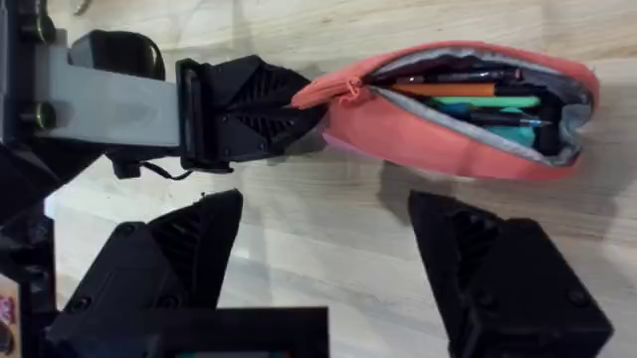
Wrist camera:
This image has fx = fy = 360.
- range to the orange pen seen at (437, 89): 28.9 cm.
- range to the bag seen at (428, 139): 26.3 cm.
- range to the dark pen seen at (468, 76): 27.6 cm.
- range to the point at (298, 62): 40.8 cm.
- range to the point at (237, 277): 48.1 cm.
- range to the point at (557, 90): 24.9 cm.
